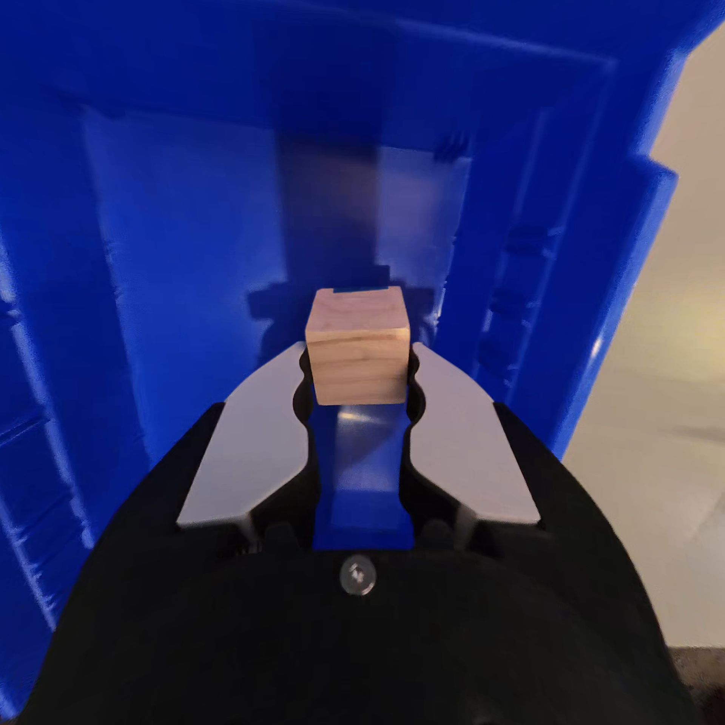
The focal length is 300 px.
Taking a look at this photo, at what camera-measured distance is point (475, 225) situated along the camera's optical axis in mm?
145

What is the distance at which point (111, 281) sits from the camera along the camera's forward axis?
0.164 meters

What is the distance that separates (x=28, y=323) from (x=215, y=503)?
5.22 inches

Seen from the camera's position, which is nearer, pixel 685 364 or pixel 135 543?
pixel 135 543

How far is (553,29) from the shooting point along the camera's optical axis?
0.072 m

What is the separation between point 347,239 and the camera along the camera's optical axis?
0.535 feet

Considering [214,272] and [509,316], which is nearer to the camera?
[509,316]

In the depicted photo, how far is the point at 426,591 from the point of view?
0.048 m

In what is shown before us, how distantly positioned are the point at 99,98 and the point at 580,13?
17.4cm

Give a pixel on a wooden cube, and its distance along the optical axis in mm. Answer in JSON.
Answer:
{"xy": [358, 363], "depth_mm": 117}

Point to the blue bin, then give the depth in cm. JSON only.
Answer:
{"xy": [176, 196], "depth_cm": 15.2}

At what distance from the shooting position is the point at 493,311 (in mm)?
129

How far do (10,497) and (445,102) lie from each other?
233mm

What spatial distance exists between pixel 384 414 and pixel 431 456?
5.14 inches

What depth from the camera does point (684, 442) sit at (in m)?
0.229

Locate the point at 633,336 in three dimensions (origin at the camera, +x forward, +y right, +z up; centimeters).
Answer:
(19.5, 17.4, 1.7)

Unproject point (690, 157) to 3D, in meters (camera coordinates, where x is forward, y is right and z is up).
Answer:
(0.158, 0.171, 0.107)

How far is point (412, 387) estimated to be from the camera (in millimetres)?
104

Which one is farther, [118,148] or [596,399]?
[596,399]
